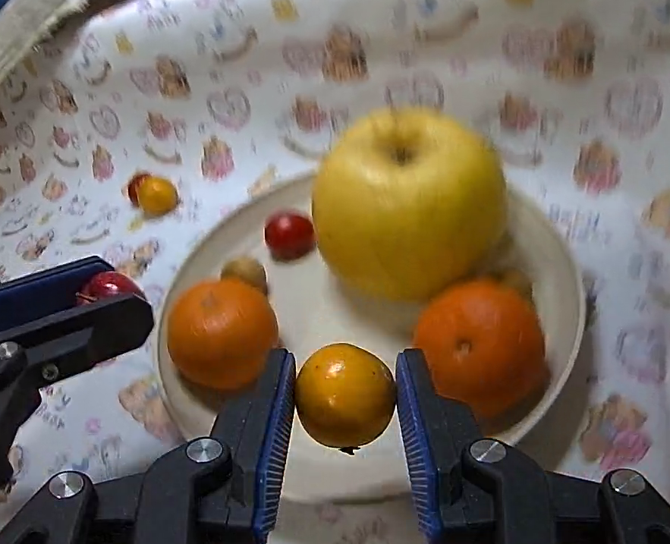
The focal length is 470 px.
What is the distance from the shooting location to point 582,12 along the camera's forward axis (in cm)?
18.9

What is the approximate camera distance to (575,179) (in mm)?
252

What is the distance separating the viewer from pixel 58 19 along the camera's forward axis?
10.63 inches

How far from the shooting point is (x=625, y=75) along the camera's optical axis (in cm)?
20.3

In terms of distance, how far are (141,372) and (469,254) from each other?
0.176 meters

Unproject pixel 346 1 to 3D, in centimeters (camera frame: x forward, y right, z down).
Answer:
(22.8, 0.6, -14.9)

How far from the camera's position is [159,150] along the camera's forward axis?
355mm

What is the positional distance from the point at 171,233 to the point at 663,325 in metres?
0.308

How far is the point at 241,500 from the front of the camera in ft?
0.242

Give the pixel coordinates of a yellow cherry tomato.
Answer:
[152, 193]

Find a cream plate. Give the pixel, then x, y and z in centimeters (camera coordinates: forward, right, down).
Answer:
[561,277], at (19.0, 10.0, 0.3)

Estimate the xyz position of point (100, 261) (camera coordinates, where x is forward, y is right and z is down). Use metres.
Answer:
(0.153, -0.085, -0.003)

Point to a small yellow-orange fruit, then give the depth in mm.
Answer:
[345,396], 113 mm

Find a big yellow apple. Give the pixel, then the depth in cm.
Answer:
[410, 212], 17.1 cm

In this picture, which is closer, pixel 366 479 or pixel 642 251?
pixel 366 479

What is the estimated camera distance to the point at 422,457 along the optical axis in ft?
0.271

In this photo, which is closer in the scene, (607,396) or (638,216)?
(607,396)

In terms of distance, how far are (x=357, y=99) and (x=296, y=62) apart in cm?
4.5

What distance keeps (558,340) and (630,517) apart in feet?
0.401

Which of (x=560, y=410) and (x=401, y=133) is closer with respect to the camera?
(x=560, y=410)

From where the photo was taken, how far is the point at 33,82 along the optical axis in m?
0.342

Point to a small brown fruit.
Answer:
(244, 273)

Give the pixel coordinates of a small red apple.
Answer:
[111, 287]
